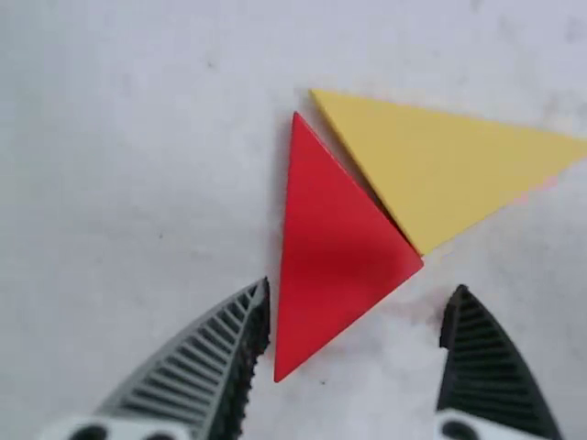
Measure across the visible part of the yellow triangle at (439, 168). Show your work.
Physical span ~ 4.5 cm
Edges: (424, 254), (450, 113)
Span in pixels = sqrt((450 - 424)**2 + (254 - 113)**2) = 143 px
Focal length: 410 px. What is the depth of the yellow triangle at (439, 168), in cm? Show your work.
Depth = focal length * physical span / span in pixels = 410 * 4.5 / 143 = 12.9 cm
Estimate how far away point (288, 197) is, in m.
0.14
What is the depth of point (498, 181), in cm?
13.2
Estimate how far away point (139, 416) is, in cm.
7.8
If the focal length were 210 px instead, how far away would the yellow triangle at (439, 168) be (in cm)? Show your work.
Depth = focal length * physical span / span in pixels = 210 * 4.5 / 143 = 6.6 cm
